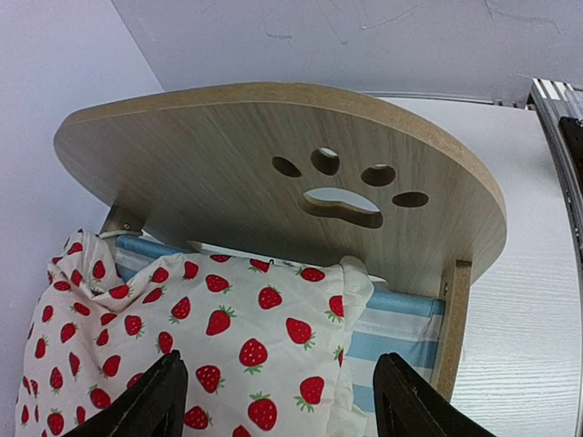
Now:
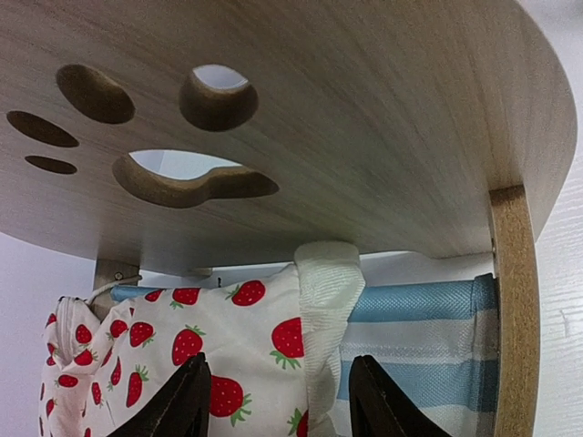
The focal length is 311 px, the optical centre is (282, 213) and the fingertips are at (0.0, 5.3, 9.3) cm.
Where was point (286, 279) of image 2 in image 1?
[337, 273]
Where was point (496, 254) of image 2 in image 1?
[451, 288]
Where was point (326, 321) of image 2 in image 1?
[357, 301]
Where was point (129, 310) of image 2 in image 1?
[184, 263]
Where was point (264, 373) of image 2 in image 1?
[322, 323]
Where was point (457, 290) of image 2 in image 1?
[425, 302]
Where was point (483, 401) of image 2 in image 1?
[427, 362]
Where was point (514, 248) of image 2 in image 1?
[461, 287]
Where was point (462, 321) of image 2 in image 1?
[424, 318]
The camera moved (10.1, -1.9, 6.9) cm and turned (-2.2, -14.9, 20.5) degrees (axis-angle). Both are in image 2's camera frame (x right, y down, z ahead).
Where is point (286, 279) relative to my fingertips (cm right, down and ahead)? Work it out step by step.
Same point in image 1: (337, 273)
Lens distortion: small
Without the rotation = (337, 273) rotated by (2.2, 14.9, -20.5) degrees = (442, 226)
Parallax in x = 442 - 286 = 156 px
Pixels from centre = 442 - 282 = 160 px
Depth = (focal length * move right - pixels from centre * move ahead) / parallax = (311 * 10.1 - 160 * 6.9) / 156 = (3141.1 - 1104) / 156 = 2037.1 / 156 = 13.1 cm
Right of the camera = (x - centre x) * depth / focal length = (286 - 282) * 13.1 / 311 = 0.2 cm
Down from the camera = (y - centre y) * depth / focal length = (279 - 213) * 13.1 / 311 = 2.8 cm
Offset = (right, down, depth) - fingertips = (0.2, 2.8, 13.1) - (0.0, 5.3, 9.3) = (0.2, -2.5, 3.8) cm
Would closing now pinch that exact spot? no
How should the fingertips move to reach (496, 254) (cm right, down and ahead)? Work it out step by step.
Same point in image 1: (451, 288)
Lens distortion: too large to triangulate
Depth: about 7.8 cm
Right of the camera: about 6.5 cm
Down from the camera: about 1.2 cm
Offset = (right, down, depth) - fingertips = (6.5, 1.2, 7.8) - (0.0, 5.3, 9.3) = (6.5, -4.1, -1.5) cm
Would closing now pinch that exact spot? no
